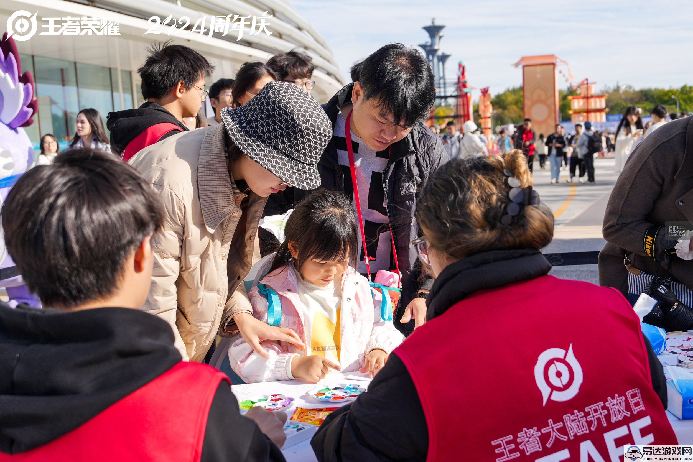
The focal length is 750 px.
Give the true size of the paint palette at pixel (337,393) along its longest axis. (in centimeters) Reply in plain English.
The object referred to as the paint palette at pixel (337,393) is roughly 16 centimetres long.
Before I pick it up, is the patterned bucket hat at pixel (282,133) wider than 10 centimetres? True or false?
true
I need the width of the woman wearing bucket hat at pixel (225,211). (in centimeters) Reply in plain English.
Side to side, the width of the woman wearing bucket hat at pixel (225,211) is about 38 centimetres.
